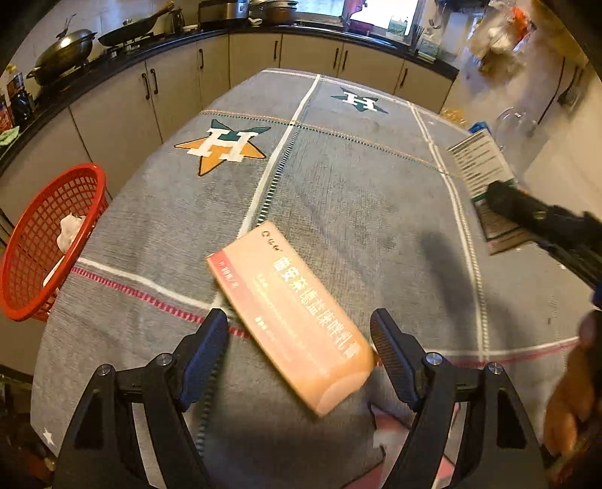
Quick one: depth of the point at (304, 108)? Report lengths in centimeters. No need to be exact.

29 centimeters.

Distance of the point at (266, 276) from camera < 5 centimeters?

Nope

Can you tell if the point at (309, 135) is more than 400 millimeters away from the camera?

Nope

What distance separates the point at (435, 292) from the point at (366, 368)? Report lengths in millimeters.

They're about 95 millimeters apart.

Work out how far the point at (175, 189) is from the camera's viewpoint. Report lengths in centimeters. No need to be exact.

The camera is 18 centimeters from the point at (175, 189).

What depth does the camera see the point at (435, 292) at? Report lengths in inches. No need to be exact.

Its depth is about 6 inches.

